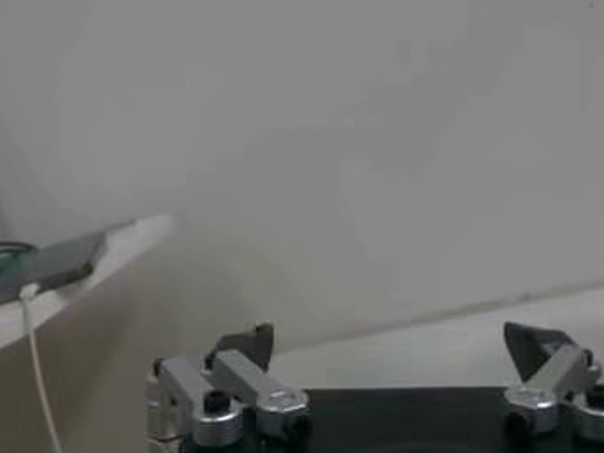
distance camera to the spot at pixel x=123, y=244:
22 inches
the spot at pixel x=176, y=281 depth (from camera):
31 inches
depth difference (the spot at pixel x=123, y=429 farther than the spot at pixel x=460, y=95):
8 inches
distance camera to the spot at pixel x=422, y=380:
23 inches
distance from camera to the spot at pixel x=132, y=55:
28 inches
